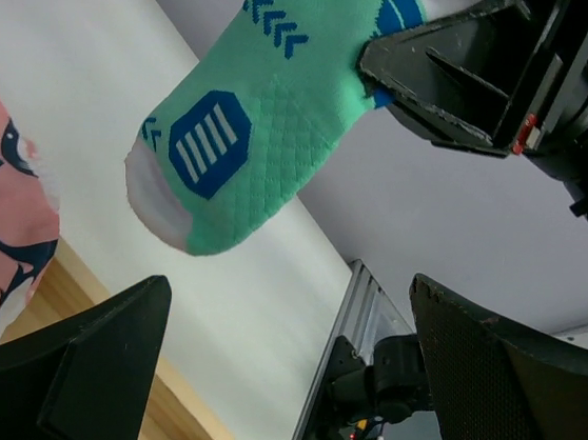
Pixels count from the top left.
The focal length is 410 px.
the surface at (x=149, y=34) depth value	60.8 centimetres
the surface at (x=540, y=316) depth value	73.9 centimetres
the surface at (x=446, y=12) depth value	18.8 centimetres
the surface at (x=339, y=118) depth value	17.8 centimetres
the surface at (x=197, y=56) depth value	72.2 centimetres
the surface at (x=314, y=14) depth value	18.2 centimetres
